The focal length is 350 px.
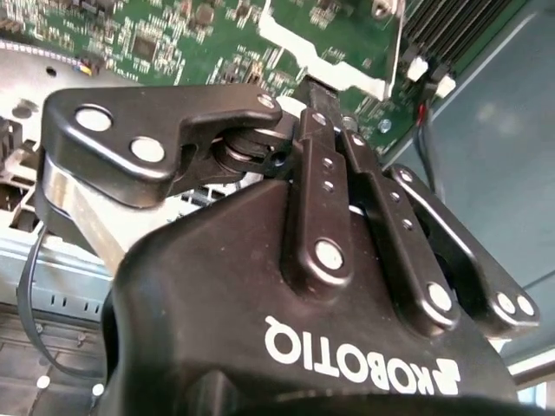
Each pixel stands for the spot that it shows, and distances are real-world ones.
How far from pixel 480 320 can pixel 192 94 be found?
0.091 metres

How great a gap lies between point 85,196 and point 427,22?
0.592 ft

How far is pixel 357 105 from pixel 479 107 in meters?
0.065

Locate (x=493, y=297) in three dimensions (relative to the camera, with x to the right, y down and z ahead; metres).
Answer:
(0.051, 0.021, 0.081)

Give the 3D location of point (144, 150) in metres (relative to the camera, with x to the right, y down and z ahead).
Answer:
(-0.026, -0.011, 0.069)

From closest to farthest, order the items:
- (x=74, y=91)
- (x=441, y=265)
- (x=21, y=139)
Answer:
(x=74, y=91) < (x=441, y=265) < (x=21, y=139)

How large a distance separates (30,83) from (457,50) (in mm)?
250

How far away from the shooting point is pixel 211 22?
17.5 centimetres

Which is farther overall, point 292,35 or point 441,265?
point 292,35

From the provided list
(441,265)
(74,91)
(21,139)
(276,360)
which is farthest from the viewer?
(21,139)

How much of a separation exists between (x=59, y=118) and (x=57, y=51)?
0.509 ft

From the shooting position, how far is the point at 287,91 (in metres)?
0.202

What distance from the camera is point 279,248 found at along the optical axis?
67 millimetres

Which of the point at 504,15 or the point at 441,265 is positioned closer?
the point at 441,265

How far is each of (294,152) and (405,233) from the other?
3.7 centimetres

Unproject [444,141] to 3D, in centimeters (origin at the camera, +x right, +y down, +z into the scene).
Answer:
(9.5, -3.7, 19.4)

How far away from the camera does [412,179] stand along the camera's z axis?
111 mm

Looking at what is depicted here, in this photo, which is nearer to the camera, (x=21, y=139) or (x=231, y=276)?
(x=231, y=276)

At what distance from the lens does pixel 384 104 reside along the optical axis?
209 millimetres

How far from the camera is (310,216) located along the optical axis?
6.9cm

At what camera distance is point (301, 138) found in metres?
0.098

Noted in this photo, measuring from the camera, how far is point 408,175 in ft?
0.369

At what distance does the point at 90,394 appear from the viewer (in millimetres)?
198
